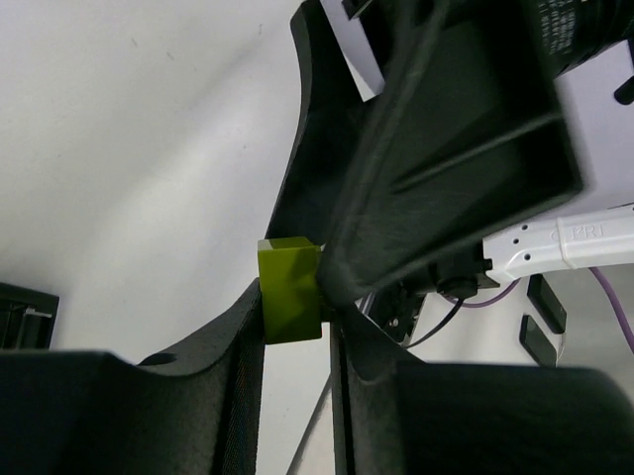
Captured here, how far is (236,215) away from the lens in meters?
0.43

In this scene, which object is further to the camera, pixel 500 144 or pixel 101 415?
pixel 500 144

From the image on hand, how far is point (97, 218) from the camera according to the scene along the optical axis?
334 millimetres

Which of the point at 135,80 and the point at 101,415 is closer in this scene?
the point at 101,415

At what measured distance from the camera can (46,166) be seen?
0.32 meters

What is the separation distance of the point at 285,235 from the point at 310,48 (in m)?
0.08

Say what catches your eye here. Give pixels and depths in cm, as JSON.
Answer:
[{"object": "yellow-green lego", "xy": [289, 302], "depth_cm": 12.6}]

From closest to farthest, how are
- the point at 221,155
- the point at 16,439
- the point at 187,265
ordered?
the point at 16,439 < the point at 187,265 < the point at 221,155

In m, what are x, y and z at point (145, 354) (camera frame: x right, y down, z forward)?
(-0.149, 0.100, 0.336)

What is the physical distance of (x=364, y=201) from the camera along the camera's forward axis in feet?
0.34

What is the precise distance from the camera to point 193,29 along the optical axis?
0.44 metres

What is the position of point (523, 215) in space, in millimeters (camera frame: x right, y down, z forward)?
(56, -7, 103)

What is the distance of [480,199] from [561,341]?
3.288ft

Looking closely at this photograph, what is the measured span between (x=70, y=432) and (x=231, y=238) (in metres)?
0.39

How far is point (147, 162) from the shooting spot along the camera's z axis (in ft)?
1.22

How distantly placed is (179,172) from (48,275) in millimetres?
151

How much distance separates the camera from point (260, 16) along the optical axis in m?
0.51

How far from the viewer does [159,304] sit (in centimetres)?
35.3
